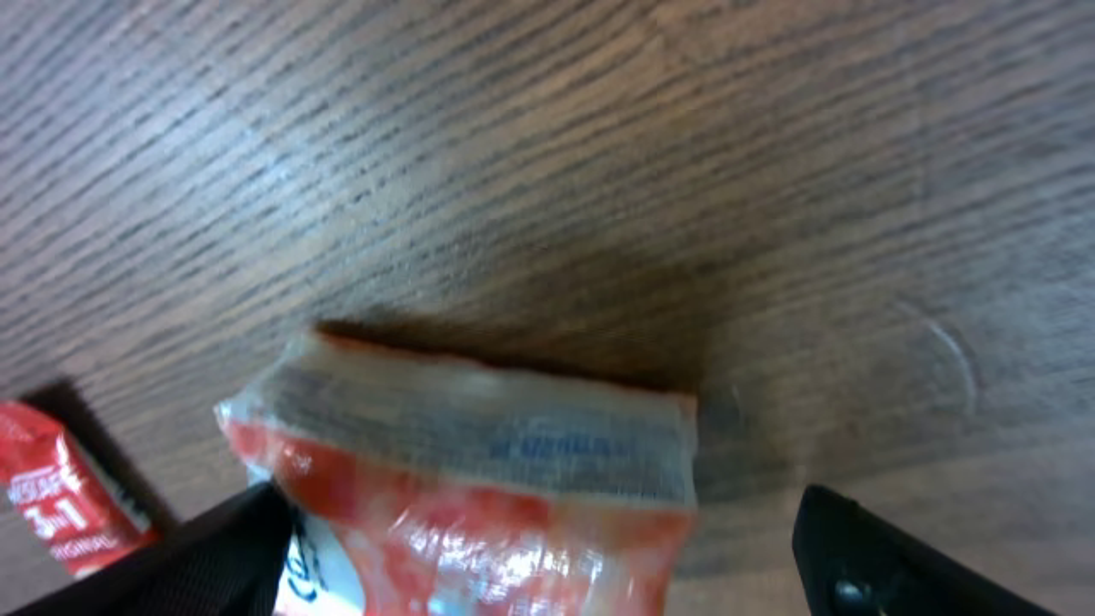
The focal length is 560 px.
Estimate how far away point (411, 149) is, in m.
0.09
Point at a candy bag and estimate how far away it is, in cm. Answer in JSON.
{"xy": [485, 481], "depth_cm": 7.7}
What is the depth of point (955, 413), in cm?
8.9
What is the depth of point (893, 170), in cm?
7.6
